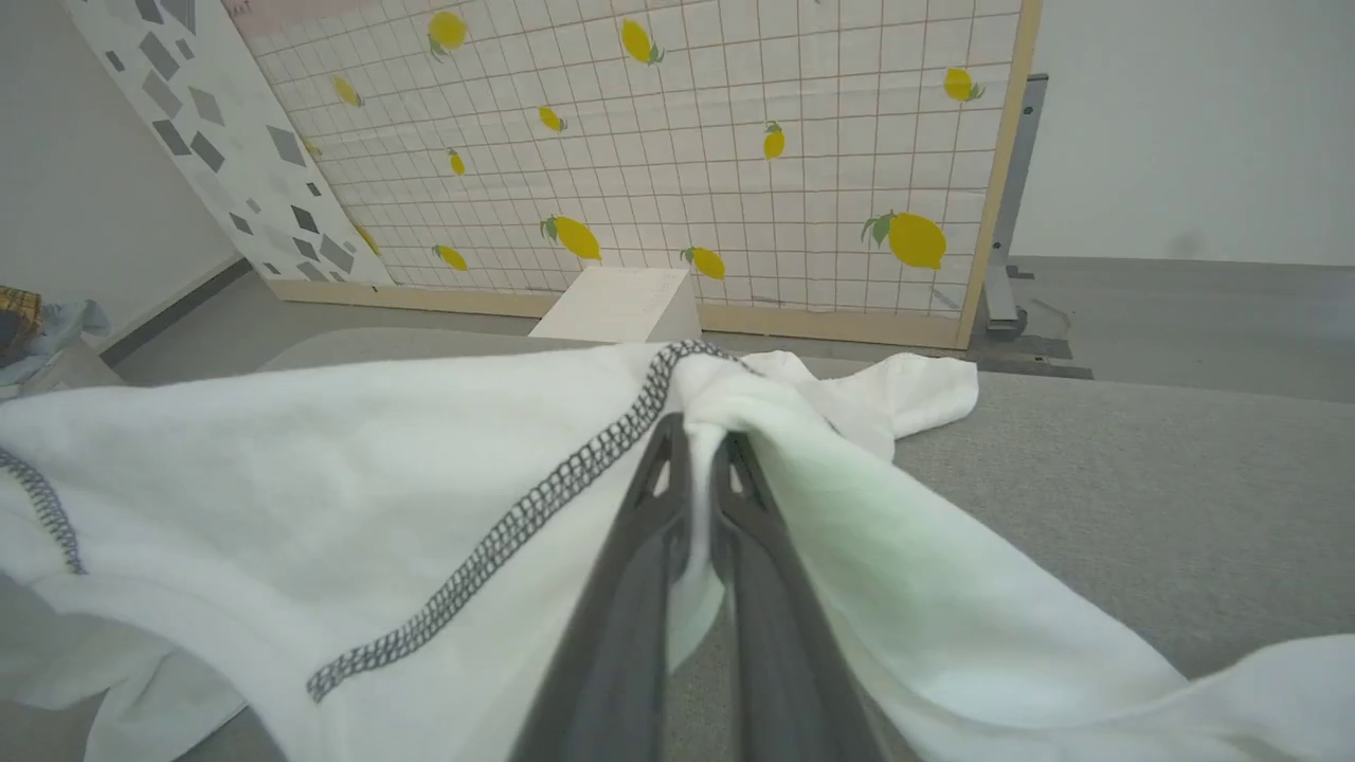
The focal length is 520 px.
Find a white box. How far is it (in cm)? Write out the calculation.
Location: (628, 305)
Opposite edges: (555, 304), (696, 304)
Size in the image = 696 − 555 = 141 px
True size ≈ 25.6 cm
Distance = focal length × true size ÷ size in the image = 520 × 25.6 ÷ 141 = 94.4 cm
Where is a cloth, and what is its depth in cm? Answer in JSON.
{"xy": [336, 522], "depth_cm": 12.6}
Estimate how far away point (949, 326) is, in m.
0.838
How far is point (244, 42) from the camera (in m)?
0.910
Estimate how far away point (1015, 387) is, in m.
0.330
